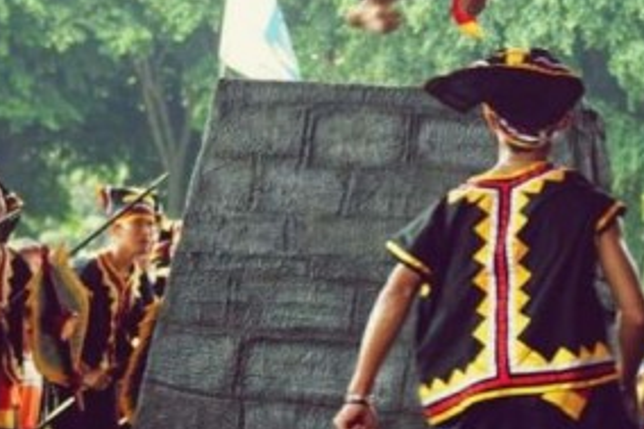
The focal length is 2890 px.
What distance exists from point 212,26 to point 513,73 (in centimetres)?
3293

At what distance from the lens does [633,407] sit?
29.3 feet

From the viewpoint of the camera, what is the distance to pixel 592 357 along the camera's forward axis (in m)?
7.99

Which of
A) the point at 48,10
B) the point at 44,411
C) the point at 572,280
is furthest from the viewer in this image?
the point at 48,10

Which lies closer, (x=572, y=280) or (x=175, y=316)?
(x=572, y=280)

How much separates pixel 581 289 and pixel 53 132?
3565cm

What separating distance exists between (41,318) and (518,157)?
5.17 m

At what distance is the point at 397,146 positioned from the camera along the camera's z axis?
10.8 metres

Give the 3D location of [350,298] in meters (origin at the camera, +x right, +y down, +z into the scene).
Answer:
(0.10, 0.31, 10.57)

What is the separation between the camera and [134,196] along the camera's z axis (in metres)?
13.6

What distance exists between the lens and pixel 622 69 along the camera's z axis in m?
37.5

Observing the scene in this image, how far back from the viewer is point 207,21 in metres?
40.8

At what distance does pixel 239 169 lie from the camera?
35.9 feet

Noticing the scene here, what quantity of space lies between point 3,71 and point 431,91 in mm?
32750

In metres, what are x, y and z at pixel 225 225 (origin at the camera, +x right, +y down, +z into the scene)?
(-0.36, 0.04, 10.83)

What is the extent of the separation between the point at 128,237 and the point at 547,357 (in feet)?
19.0

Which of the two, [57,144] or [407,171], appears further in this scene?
[57,144]

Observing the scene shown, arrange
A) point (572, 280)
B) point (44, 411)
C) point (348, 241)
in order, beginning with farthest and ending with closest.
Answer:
point (44, 411)
point (348, 241)
point (572, 280)

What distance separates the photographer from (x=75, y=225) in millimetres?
46872

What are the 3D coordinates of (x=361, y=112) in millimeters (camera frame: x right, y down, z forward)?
(149, -384, 10862)

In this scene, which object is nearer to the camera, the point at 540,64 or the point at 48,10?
the point at 540,64

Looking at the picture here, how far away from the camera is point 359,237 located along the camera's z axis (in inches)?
420

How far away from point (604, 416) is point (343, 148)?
10.1ft
